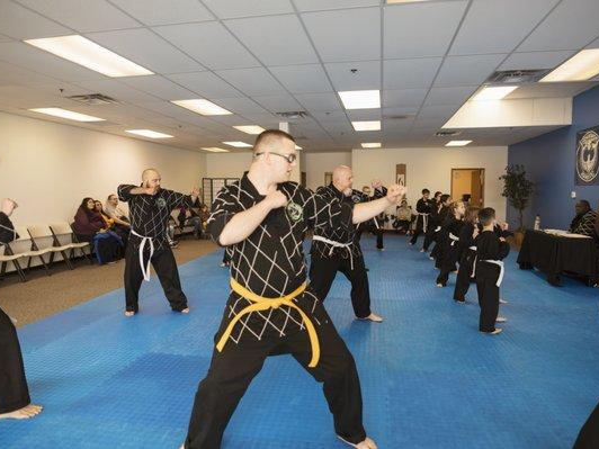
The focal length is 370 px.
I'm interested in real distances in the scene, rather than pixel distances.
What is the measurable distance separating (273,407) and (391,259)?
5.17 m

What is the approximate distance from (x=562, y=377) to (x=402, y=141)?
834 centimetres

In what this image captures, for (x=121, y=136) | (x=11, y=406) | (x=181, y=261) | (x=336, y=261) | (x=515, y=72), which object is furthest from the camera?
(x=121, y=136)

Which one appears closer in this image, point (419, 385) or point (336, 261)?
point (419, 385)

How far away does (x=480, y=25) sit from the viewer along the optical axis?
3073 mm

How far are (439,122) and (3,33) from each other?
6.65m

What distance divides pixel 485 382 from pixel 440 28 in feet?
9.14

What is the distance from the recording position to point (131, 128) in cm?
792

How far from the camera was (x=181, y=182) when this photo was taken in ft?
38.2

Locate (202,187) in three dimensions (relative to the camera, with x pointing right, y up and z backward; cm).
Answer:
(-329, 126, -1279)

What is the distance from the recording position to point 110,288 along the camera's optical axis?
205 inches

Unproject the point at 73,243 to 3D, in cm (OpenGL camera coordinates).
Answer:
(-430, -37, -728)

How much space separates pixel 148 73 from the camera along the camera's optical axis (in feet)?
14.2

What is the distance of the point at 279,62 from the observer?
393 cm

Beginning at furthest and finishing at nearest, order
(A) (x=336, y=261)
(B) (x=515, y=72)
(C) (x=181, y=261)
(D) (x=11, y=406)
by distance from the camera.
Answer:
(C) (x=181, y=261), (B) (x=515, y=72), (A) (x=336, y=261), (D) (x=11, y=406)

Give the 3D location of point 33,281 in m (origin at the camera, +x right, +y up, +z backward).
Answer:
(-4.01, -0.87, -5.77)

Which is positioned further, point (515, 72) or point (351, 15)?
point (515, 72)

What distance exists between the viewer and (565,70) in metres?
4.71

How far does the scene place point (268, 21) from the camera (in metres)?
3.00

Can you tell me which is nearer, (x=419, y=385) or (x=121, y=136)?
(x=419, y=385)

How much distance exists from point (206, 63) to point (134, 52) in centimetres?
69

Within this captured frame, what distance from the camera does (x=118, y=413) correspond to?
2.21 m

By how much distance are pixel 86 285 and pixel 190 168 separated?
7.26 metres
